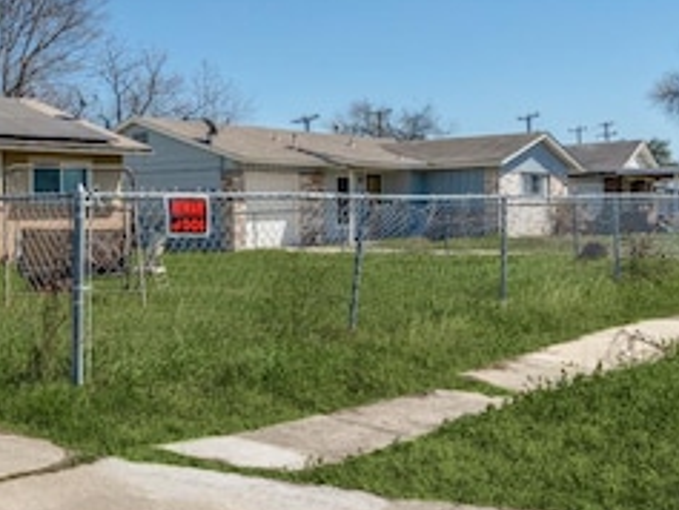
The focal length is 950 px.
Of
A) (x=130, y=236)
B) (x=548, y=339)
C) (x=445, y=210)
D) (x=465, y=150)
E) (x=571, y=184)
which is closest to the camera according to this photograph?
(x=548, y=339)

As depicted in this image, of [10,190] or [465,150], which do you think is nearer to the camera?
[10,190]

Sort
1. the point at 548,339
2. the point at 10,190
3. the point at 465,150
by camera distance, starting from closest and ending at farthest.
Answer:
the point at 548,339 < the point at 10,190 < the point at 465,150

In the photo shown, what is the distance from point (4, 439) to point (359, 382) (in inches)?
107

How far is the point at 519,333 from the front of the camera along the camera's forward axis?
957 cm

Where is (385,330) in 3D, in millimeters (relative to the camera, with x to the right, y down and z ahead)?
(365, 677, 8726)

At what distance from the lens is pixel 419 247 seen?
21.3 metres

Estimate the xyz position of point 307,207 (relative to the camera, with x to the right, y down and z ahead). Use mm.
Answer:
(-1056, -1435, 29233)

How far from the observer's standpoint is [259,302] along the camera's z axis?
34.0 feet

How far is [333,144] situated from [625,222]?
13369 millimetres

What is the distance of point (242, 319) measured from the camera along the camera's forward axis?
9277mm

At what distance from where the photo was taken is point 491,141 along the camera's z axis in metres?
39.7

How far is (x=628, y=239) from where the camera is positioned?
633 inches

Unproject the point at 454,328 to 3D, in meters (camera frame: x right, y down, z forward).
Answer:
(0.98, 0.66, 9.02)

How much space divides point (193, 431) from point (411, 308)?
4.78 metres

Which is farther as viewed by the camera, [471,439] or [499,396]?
[499,396]

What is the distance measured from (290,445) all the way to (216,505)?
48.2 inches

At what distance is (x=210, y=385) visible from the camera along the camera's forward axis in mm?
6605

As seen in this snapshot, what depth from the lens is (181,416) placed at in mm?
5896

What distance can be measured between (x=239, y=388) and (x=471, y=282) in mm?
7409

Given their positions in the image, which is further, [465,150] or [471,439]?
[465,150]

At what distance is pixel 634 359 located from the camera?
839 cm

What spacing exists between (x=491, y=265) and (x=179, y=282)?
5637mm
